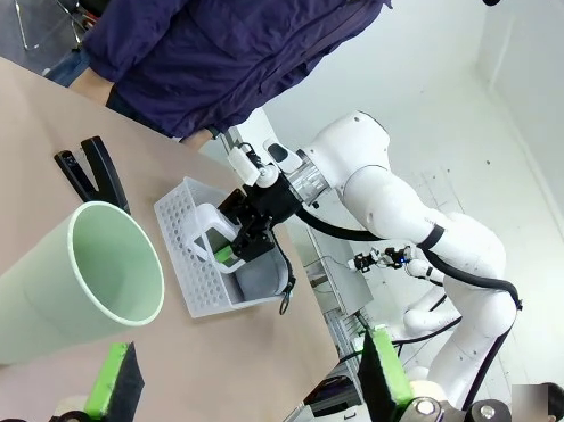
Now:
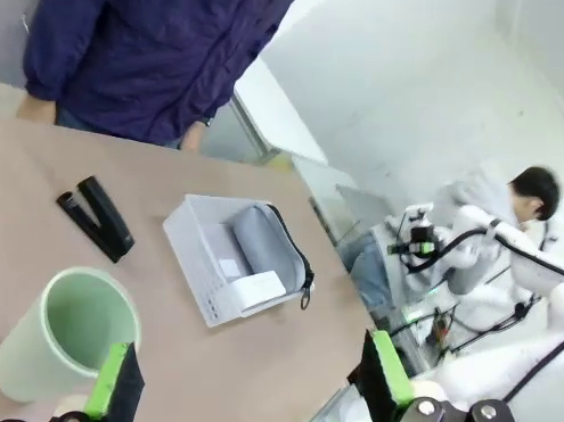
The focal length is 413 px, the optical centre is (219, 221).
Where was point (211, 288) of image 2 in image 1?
[200, 276]
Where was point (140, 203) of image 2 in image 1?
[134, 179]
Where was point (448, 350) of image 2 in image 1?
hidden
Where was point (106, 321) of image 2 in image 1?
[119, 274]
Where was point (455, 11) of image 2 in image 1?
[438, 58]
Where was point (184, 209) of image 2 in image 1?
[180, 191]
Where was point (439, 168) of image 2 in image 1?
hidden
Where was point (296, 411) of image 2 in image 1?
[268, 417]
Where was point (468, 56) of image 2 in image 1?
[444, 103]
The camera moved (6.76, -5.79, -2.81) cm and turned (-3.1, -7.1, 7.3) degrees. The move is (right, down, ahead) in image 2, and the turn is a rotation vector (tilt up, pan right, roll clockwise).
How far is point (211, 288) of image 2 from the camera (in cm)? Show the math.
In image 1: (200, 276)
Lens distortion: small
Corrected for the turn = (200, 276) rotated by (3.1, 7.1, -7.3) degrees = (257, 252)
Shift in x = 257 - 211 = 46 px
Pixels from centre = 257 - 219 = 38 px
Depth = (focal length * move right - pixels from centre * move ahead) / shift = (413 * 6.76 - 38 * (-2.81)) / 46 = (2791.88 - (-106.78)) / 46 = 2898.66 / 46 = 63.0 cm
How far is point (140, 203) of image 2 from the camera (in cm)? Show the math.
In image 1: (134, 179)
Lens distortion: small
Corrected for the turn = (134, 179) rotated by (3.1, 7.1, -7.3) degrees = (180, 165)
Shift in x = 180 - 140 = 40 px
Pixels from centre = 180 - 219 = -39 px
Depth = (focal length * move right - pixels from centre * move ahead) / shift = (413 * 6.76 - (-39) * (-2.81)) / 40 = (2791.88 - 109.59) / 40 = 2682.29 / 40 = 67.1 cm
